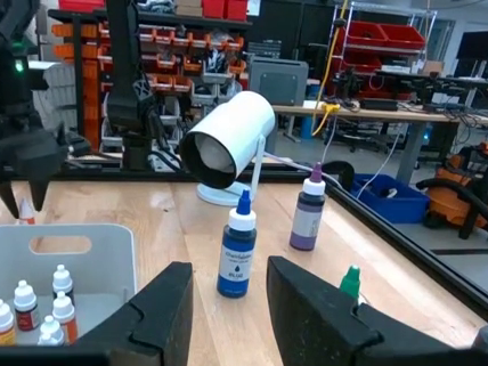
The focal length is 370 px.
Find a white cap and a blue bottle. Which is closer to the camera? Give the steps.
White cap: pixel (1, 315), depth ≈ 28.8 cm
Blue bottle: pixel (240, 232), depth ≈ 35.5 cm
Comparison: 28.8 < 35.5
Answer: white cap
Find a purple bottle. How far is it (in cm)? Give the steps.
Pixel: (310, 203)
Opposite edges: (300, 248), (319, 163)
Size in the image = sqrt((319 - 300)^2 + (248 - 163)^2) = 87 px
Physical size ≈ 11.0 cm
Depth = focal length * physical size / size in the image = 370 * 11.0 / 87 = 46.8 cm
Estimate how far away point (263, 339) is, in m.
0.33
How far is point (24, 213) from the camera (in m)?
0.51
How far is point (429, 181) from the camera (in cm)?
241.7
